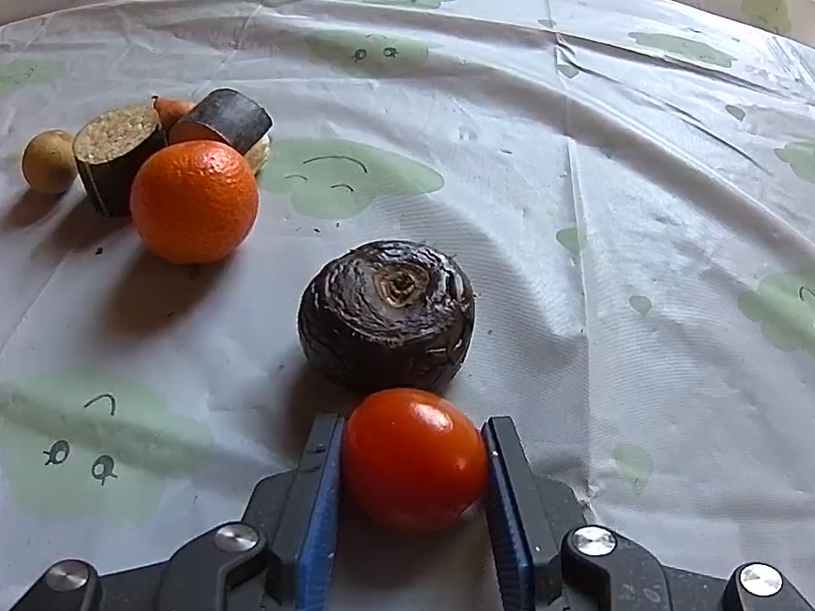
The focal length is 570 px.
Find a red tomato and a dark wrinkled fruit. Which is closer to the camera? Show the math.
Red tomato: at (412, 453), depth ≈ 10.5 cm
Dark wrinkled fruit: at (386, 316), depth ≈ 12.8 cm
Compare the depths: 10.5 < 12.8
Closer: red tomato
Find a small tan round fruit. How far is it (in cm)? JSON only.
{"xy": [50, 172], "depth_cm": 18.1}
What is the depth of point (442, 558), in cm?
10.9
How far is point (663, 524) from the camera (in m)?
0.114
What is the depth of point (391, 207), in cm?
18.7
